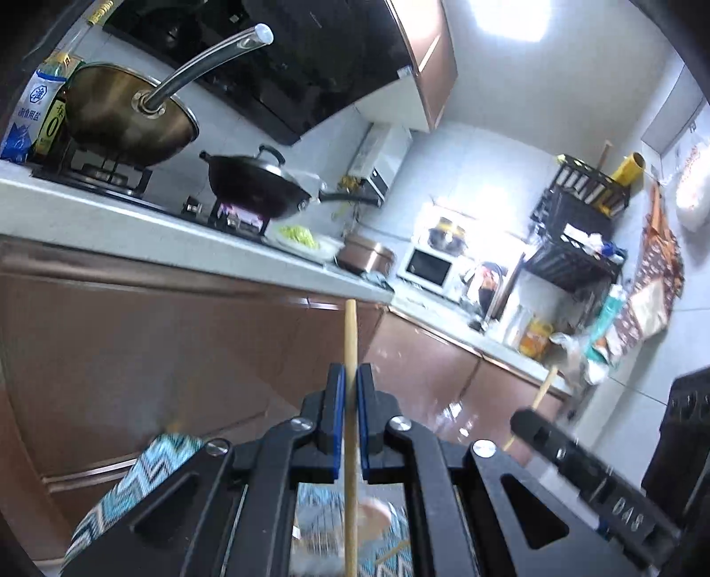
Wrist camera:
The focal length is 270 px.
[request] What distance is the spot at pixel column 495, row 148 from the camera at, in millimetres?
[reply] 1496 millimetres
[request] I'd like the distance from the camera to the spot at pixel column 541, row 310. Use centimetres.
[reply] 134.5 centimetres
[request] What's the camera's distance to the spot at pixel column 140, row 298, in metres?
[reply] 0.243 metres
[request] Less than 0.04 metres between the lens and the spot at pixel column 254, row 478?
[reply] no
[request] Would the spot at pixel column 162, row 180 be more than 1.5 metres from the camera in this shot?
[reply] no
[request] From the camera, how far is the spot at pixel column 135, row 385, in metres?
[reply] 0.265 metres
